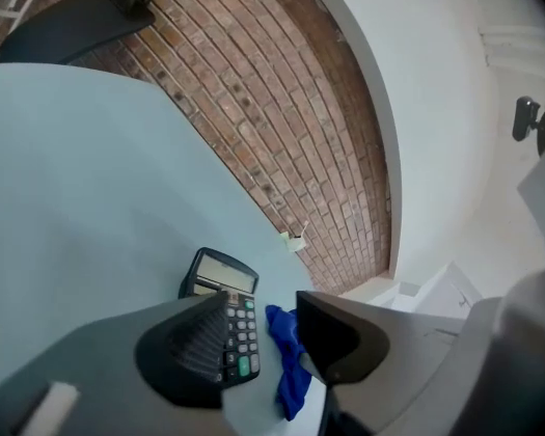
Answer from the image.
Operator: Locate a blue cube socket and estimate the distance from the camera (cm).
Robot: not visible
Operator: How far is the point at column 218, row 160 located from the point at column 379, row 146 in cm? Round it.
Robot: 77 centimetres
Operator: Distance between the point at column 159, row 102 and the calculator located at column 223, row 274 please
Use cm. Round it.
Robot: 51 centimetres
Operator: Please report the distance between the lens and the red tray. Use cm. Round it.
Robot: not in the image
